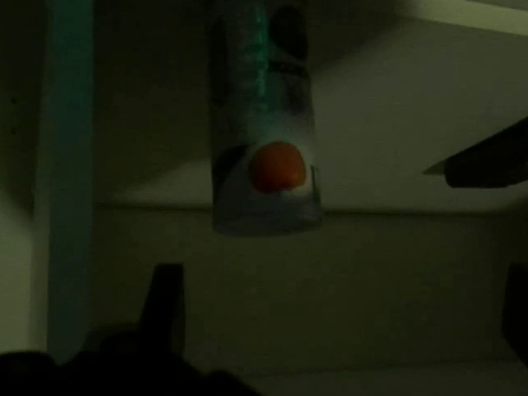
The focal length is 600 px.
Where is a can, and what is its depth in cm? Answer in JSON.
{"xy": [261, 109], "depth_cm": 20.9}
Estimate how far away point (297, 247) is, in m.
0.635
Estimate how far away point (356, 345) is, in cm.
63.8
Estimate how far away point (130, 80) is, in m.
0.298
